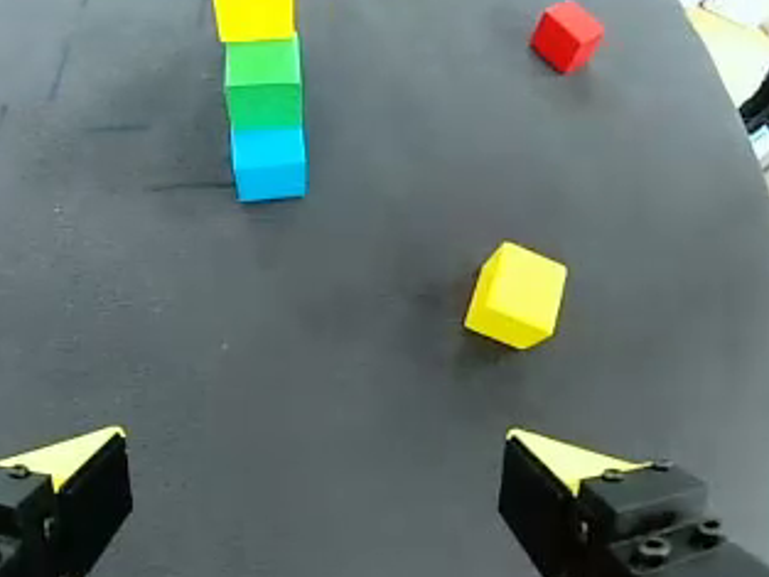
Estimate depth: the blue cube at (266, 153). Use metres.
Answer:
0.213 m
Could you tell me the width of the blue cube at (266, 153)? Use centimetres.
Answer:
3.0 cm
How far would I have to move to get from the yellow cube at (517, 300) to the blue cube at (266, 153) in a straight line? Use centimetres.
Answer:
11.8 cm
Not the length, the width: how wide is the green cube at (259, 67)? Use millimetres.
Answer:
28 mm
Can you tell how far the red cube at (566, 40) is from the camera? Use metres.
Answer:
0.258 m
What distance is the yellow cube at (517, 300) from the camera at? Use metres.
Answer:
0.192 m
